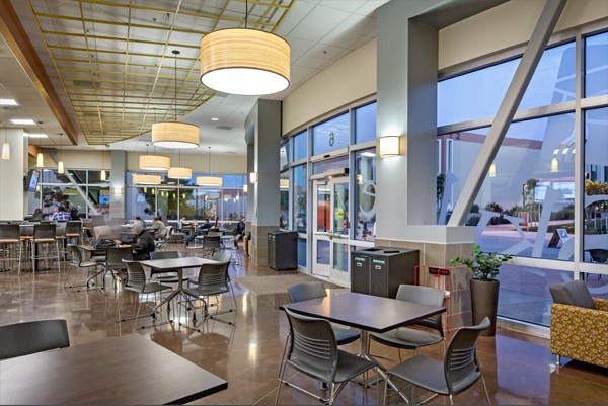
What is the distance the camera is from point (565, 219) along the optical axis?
494cm

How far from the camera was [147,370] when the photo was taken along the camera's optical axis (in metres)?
2.00

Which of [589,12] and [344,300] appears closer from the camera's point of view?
[344,300]

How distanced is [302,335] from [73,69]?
24.2 feet

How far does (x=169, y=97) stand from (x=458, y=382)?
374 inches

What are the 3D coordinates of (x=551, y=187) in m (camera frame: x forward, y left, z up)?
(5.10, -3.18, 0.20)

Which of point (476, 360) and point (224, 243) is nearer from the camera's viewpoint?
point (476, 360)

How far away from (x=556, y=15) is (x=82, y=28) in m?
7.02

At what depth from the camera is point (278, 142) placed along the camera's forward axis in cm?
1114

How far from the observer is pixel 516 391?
3480mm

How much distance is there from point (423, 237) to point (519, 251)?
4.22 feet

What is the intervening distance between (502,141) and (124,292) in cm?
689

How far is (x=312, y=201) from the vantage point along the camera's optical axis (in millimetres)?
9852

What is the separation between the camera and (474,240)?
5.76 m

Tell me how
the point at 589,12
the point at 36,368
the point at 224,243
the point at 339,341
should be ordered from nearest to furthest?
the point at 36,368, the point at 339,341, the point at 589,12, the point at 224,243

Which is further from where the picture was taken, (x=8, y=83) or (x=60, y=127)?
(x=60, y=127)

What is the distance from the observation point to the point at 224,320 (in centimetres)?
564

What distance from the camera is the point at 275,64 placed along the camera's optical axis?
334cm

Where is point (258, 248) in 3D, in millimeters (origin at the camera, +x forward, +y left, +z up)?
(10852, 1233, -1247)

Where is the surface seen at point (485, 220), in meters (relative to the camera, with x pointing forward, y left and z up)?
(5.91, -2.71, -0.26)

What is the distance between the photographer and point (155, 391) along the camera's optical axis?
1761 mm

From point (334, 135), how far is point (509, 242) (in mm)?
4563

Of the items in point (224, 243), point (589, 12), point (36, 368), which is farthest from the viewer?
point (224, 243)
